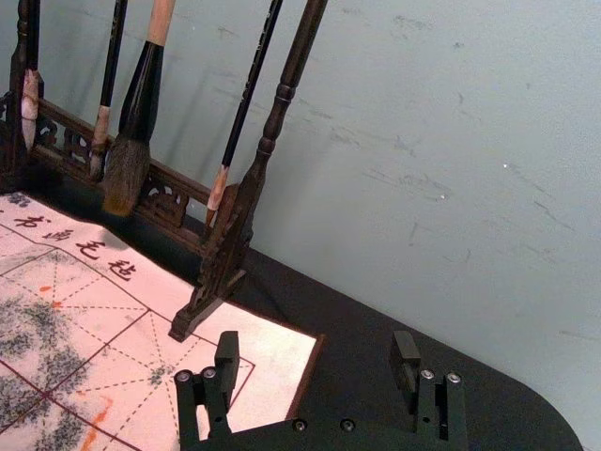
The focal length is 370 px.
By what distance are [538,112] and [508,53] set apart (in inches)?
2.33

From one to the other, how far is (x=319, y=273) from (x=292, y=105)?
0.632 ft

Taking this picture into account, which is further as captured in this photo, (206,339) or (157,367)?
(206,339)

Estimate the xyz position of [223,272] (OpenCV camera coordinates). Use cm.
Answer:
(-6.4, 4.0, 31.4)

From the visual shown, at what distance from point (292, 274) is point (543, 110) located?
0.295m

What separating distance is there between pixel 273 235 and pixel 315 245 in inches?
2.04

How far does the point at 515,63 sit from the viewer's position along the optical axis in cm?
32.2

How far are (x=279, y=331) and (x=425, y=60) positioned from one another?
0.932 feet

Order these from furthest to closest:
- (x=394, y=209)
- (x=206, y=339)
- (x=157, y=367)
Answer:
(x=394, y=209) > (x=206, y=339) > (x=157, y=367)

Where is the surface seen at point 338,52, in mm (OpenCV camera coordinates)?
(39, -170, 360)

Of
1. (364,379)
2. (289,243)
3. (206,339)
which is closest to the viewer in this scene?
(206,339)

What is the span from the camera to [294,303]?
0.385 m

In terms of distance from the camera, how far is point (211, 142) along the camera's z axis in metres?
0.428

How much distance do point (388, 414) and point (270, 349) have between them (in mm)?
111

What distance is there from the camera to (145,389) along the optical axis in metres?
0.249

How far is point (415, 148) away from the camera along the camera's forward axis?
368 millimetres

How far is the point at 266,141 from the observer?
0.871 ft

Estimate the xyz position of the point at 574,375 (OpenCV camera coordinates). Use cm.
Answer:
(29.9, 16.2, 39.7)

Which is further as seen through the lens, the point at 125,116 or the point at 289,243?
the point at 289,243

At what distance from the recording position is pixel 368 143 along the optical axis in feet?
1.243

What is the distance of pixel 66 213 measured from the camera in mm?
379

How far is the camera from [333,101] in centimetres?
37.5

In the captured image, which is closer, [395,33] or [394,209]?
[395,33]
